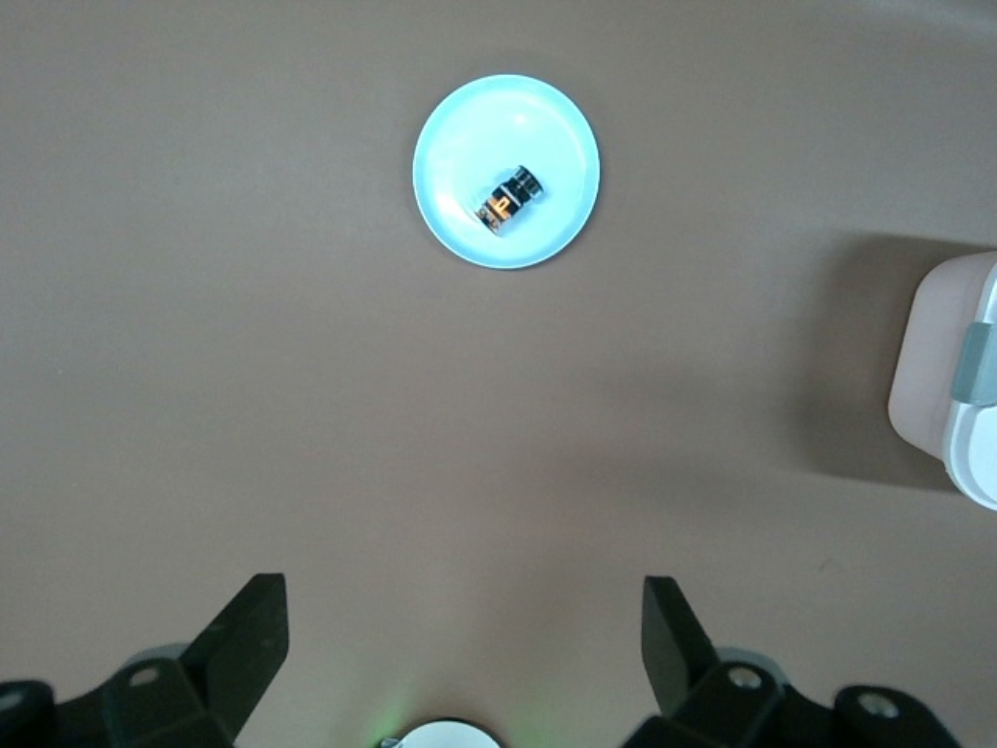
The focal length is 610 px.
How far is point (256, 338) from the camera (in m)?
0.66
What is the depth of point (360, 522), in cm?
68.7
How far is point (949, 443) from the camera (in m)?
0.50
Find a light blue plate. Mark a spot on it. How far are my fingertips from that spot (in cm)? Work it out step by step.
Where the fingertips would meet: pixel (465, 609), depth ≈ 16.4 cm
Light blue plate: pixel (503, 123), depth ≈ 60.3 cm
Ahead = object depth - fingertip depth = 60.3 - 16.4 = 43.9 cm
Right of the fingertips ≈ 1.1 cm
Down from the fingertips ≈ -31.9 cm
Straight-line distance = √(ahead² + right² + down²) = √(43.9² + 1.1² + (-31.9)²) = 54.3 cm
